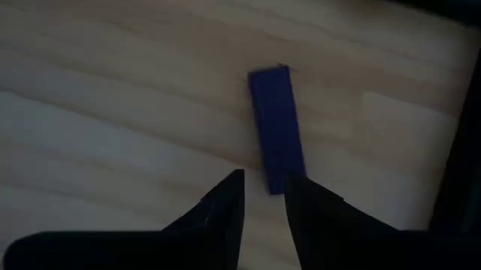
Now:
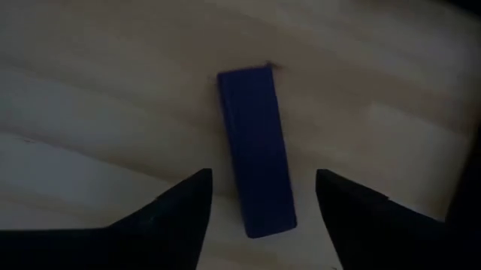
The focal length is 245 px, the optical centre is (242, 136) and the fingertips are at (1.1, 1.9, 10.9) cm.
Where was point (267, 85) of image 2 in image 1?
[285, 82]
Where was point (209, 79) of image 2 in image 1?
[237, 78]
